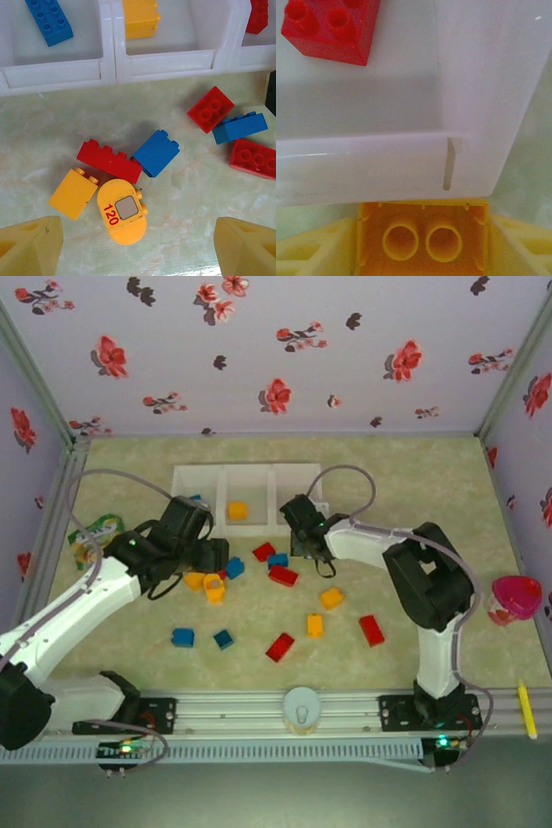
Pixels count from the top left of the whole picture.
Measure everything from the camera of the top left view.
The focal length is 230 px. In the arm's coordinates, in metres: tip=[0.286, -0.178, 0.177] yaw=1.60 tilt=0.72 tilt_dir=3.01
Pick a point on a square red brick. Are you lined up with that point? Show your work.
Square red brick: pixel (210, 109)
Where the gripper would land, going straight down: (120, 198)
Gap right in the image ≈ 0.100 m
Gap up in the image ≈ 0.098 m
Image right, in the arm's axes = (cos(yaw), sin(yaw)) = (cos(1.60), sin(1.60)) = (-0.029, 1.000)
Image up, in the arm's axes = (-sin(yaw), cos(yaw)) = (-1.000, -0.029)
Move = gap right × image right + gap up × image up = 0.100 × (-0.029, 1.000) + 0.098 × (-1.000, -0.029) = (-0.101, 0.097) m
Target = tip + move = (0.286, -0.178) + (-0.101, 0.097) = (0.185, -0.081) m
Distance to move = √((-0.101)² + 0.097²) = 0.140 m
Lined up (within 0.02 m)? 0.140 ≥ 0.02, so no
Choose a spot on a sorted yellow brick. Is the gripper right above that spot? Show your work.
Sorted yellow brick: pixel (140, 18)
Where the gripper would land, going straight down: (120, 198)
Gap right in the image ≈ 0.017 m
Gap up in the image ≈ 0.192 m
Image right, in the arm's axes = (cos(yaw), sin(yaw)) = (cos(1.60), sin(1.60)) = (-0.029, 1.000)
Image up, in the arm's axes = (-sin(yaw), cos(yaw)) = (-1.000, -0.029)
Move = gap right × image right + gap up × image up = 0.017 × (-0.029, 1.000) + 0.192 × (-1.000, -0.029) = (-0.192, 0.011) m
Target = tip + move = (0.286, -0.178) + (-0.192, 0.011) = (0.094, -0.167) m
Distance to move = √((-0.192)² + 0.011²) = 0.192 m
Lined up (within 0.02 m)? 0.192 ≥ 0.02, so no
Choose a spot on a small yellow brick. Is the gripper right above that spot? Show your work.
Small yellow brick: pixel (73, 193)
Where the gripper would land, going straight down: (120, 198)
Gap right in the image ≈ -0.045 m
Gap up in the image ≈ 0.004 m
Image right, in the arm's axes = (cos(yaw), sin(yaw)) = (cos(1.60), sin(1.60)) = (-0.029, 1.000)
Image up, in the arm's axes = (-sin(yaw), cos(yaw)) = (-1.000, -0.029)
Move = gap right × image right + gap up × image up = -0.045 × (-0.029, 1.000) + 0.004 × (-1.000, -0.029) = (-0.003, -0.045) m
Target = tip + move = (0.286, -0.178) + (-0.003, -0.045) = (0.283, -0.223) m
Distance to move = √((-0.003)² + (-0.045)²) = 0.045 m
Lined up (within 0.02 m)? 0.045 ≥ 0.02, so no
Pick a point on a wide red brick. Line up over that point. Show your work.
Wide red brick: pixel (258, 160)
Where the gripper would land, going straight down: (120, 198)
Gap right in the image ≈ 0.154 m
Gap up in the image ≈ 0.043 m
Image right, in the arm's axes = (cos(yaw), sin(yaw)) = (cos(1.60), sin(1.60)) = (-0.029, 1.000)
Image up, in the arm's axes = (-sin(yaw), cos(yaw)) = (-1.000, -0.029)
Move = gap right × image right + gap up × image up = 0.154 × (-0.029, 1.000) + 0.043 × (-1.000, -0.029) = (-0.047, 0.153) m
Target = tip + move = (0.286, -0.178) + (-0.047, 0.153) = (0.239, -0.025) m
Distance to move = √((-0.047)² + 0.153²) = 0.160 m
Lined up to begin with (within 0.02 m)? 0.160 ≥ 0.02, so no
